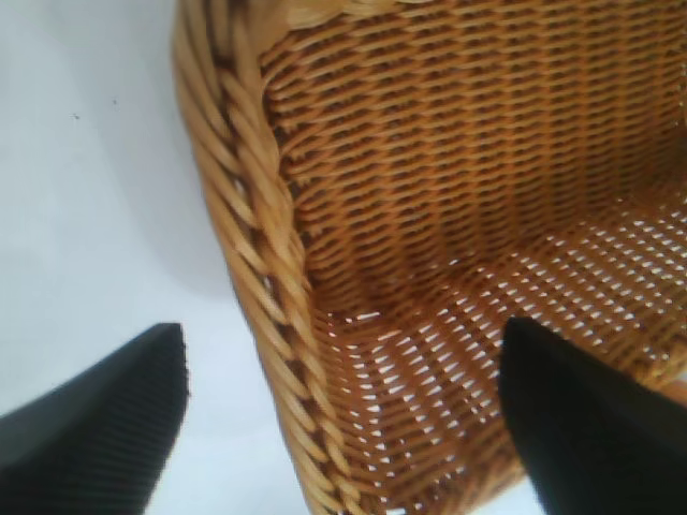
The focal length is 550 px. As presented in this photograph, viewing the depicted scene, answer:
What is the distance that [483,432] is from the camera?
21.2 centimetres

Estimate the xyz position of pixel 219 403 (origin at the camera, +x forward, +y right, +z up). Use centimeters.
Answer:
(24.1, -5.7, -7.0)

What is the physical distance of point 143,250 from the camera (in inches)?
7.52

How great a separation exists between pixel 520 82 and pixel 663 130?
4.27 inches

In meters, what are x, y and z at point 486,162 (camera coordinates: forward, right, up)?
(0.254, 0.062, 0.037)

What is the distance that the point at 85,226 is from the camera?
0.586ft

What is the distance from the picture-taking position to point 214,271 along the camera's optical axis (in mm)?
210

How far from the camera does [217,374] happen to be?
0.233m

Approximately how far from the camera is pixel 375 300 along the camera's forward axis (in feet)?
0.839

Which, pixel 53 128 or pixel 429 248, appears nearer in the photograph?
pixel 53 128

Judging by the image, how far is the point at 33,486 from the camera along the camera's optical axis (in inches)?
2.57

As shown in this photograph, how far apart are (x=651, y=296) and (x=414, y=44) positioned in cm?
15.9

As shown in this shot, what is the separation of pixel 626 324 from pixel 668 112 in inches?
4.97

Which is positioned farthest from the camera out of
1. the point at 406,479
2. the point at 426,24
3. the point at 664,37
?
the point at 664,37

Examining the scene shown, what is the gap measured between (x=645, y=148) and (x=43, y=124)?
284mm

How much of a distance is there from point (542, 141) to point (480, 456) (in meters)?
0.147

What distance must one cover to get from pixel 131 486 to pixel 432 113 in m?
0.182

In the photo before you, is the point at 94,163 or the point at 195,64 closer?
the point at 195,64

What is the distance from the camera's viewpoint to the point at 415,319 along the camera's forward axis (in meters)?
0.258

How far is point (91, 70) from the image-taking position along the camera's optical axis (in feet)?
0.547

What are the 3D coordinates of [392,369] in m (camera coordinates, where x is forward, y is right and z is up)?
(0.237, 0.018, -0.054)

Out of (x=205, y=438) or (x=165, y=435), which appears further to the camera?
(x=205, y=438)

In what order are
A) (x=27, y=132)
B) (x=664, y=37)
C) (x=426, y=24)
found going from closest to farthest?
1. (x=27, y=132)
2. (x=426, y=24)
3. (x=664, y=37)
